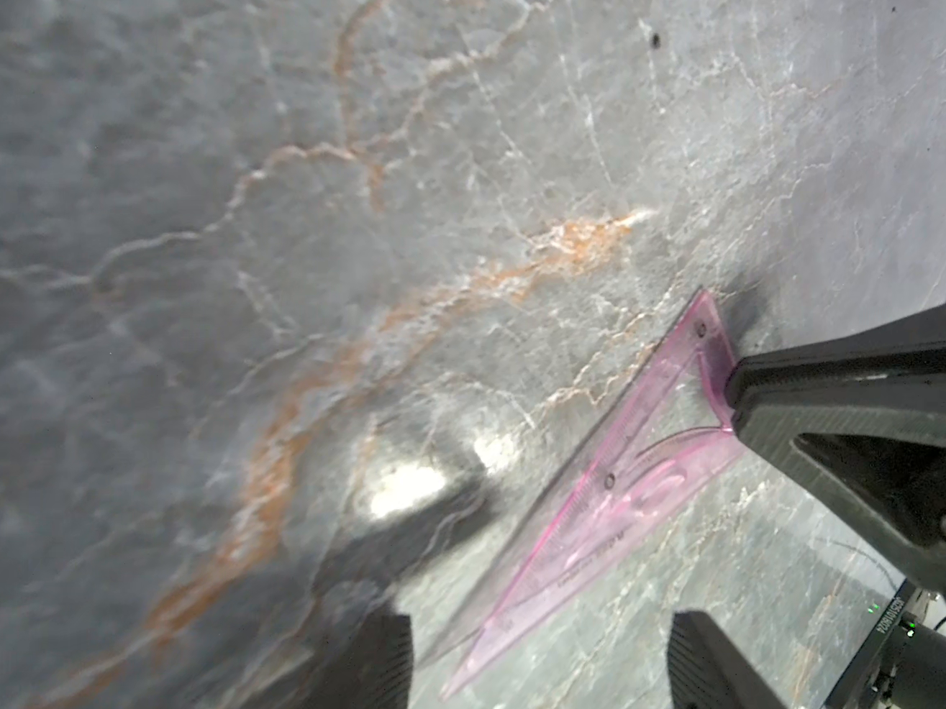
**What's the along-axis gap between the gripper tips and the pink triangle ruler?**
4.4 cm

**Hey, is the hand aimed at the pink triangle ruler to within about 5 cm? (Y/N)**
Y

